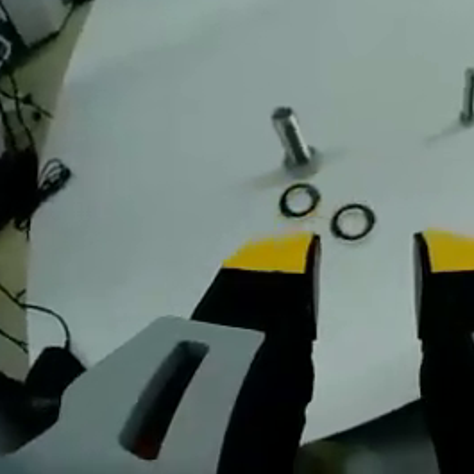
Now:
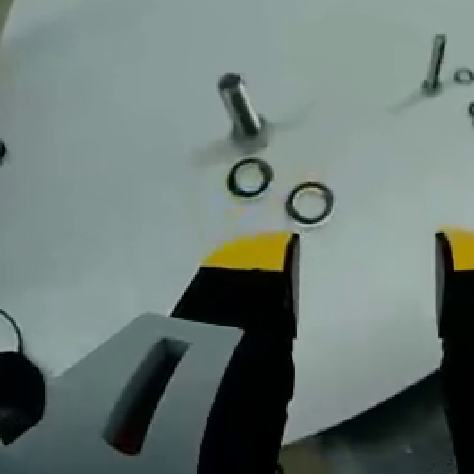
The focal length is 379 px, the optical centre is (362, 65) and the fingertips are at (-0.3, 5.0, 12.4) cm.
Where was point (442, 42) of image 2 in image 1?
[473, 74]
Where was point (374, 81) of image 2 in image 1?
[415, 114]
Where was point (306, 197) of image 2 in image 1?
[349, 217]
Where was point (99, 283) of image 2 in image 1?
[150, 290]
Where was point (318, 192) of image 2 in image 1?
[361, 212]
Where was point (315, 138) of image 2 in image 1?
[360, 167]
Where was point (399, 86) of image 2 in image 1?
[437, 118]
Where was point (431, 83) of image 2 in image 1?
[467, 114]
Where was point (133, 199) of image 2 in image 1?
[190, 218]
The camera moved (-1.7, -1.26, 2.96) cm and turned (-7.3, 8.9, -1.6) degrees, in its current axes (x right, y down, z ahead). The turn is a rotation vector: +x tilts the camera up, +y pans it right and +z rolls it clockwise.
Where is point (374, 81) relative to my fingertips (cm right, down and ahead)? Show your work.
Same point in image 1: (415, 114)
Lens distortion: small
With the camera's turn undone = (415, 114) rotated by (7.3, -8.9, 1.6) degrees = (355, 66)
Shift in x = 355 - 374 = -19 px
Pixels from centre = 355 - 362 = -7 px
Depth = (focal length × move right - pixels from centre × move ahead) / shift = (379 × (-1.7) - (-7) × 2.96) / (-19) = (-644.3 - (-20.72)) / (-19) = -623.58 / (-19) = 32.8 cm
Right of the camera = (x - centre x) × depth / focal length = (374 - 362) × 32.8 / 379 = 1.0 cm
Down from the camera = (y - centre y) × depth / focal length = (81 - 65) × 32.8 / 379 = 1.4 cm
Offset = (right, down, depth) - fingertips = (1.0, 1.4, 32.8) - (-0.3, 5.0, 12.4) = (1.3, -3.6, 20.4) cm
Would the fingertips close on that exact spot? no
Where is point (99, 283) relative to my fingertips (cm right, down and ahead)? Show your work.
Same point in image 1: (150, 290)
Lens distortion: too large to triangulate
Depth ≈ 19.9 cm
Right of the camera ≈ -19.9 cm
Down from the camera ≈ 16.5 cm
Offset = (right, down, depth) - fingertips = (-19.9, 16.5, 19.9) - (-0.3, 5.0, 12.4) = (-19.6, 11.5, 7.5) cm
Would the fingertips close on that exact spot? no
